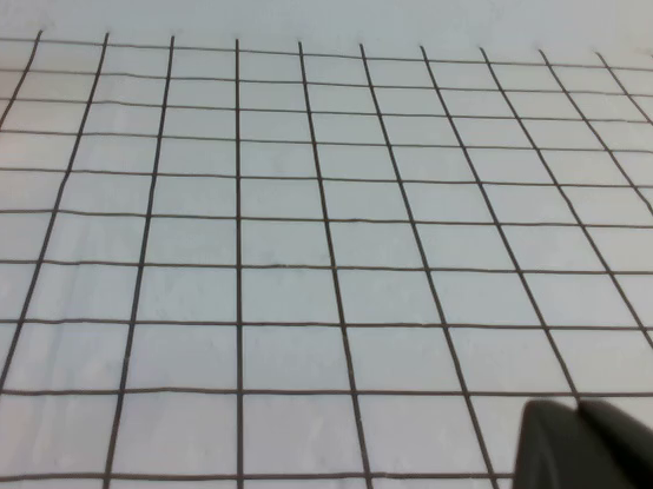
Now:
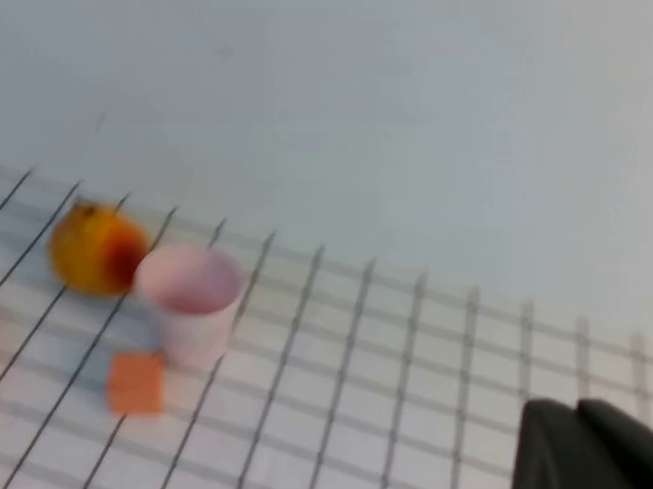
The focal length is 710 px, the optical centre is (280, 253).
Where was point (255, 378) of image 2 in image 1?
[43, 157]
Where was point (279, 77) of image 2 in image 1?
out of view
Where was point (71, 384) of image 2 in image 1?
out of view
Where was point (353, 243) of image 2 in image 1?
[147, 25]
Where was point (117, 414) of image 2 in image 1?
out of view
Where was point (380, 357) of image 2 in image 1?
[207, 115]
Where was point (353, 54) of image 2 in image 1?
out of view
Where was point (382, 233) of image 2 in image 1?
[179, 3]
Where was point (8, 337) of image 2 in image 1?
out of view
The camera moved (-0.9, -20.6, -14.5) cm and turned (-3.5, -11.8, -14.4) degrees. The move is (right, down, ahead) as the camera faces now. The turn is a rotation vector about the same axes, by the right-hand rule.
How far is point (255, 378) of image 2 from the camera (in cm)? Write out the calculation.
In image 1: (43, 157)
Lens distortion: small
Corrected for the turn = (43, 157) rotated by (3.5, 11.8, 14.4) degrees = (229, 81)
Shift in y = 81 − 378 = -297 px
Pixels from centre = 81 − 253 = -172 px
Depth = (focal length × move down − pixels from centre × move ahead) / shift = (710 × (-20.6) − (-172) × (-14.5)) / (-297) = (-14626 − 2494) / (-297) = -17120 / (-297) = 57.6 cm
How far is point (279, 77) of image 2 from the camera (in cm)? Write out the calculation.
In image 1: out of view, so can't triangulate
Estimated depth ≈ 57.5 cm
